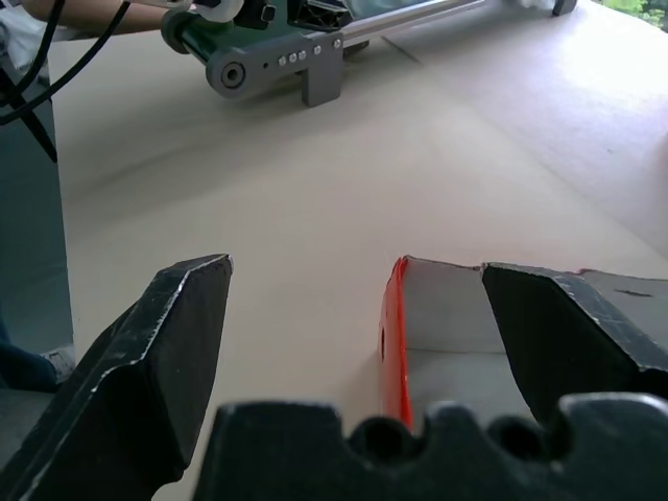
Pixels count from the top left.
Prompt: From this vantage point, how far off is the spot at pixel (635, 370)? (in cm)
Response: 5.9

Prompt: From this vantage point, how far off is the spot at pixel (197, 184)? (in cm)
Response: 29.0

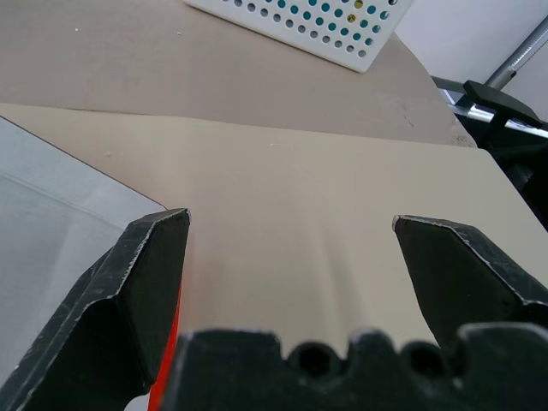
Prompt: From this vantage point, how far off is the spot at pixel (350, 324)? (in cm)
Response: 16.2

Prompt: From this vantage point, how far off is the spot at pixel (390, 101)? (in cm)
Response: 33.5

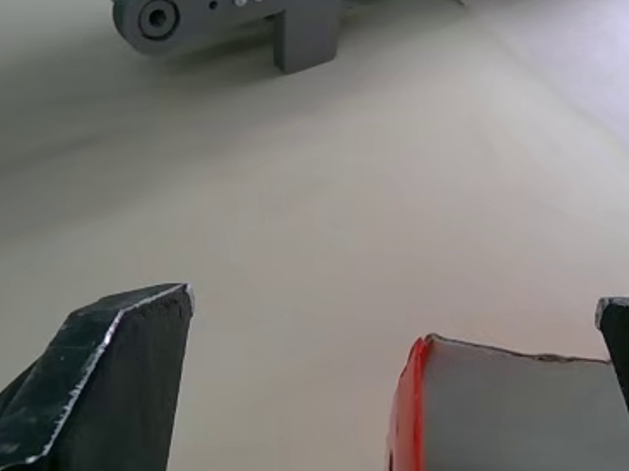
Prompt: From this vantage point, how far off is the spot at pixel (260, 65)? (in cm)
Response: 37.3

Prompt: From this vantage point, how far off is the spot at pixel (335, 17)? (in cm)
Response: 36.7

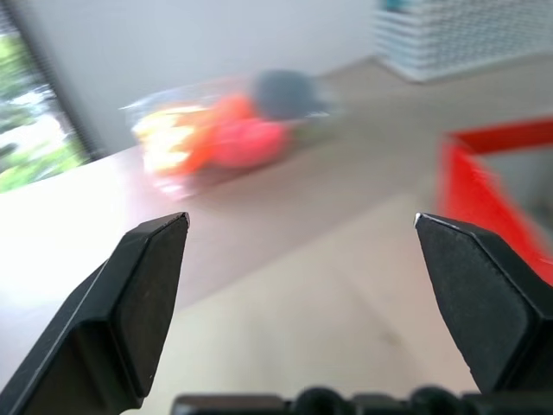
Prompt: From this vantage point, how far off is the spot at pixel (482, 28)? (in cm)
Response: 49.6

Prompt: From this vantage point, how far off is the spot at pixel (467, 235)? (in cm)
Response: 7.8

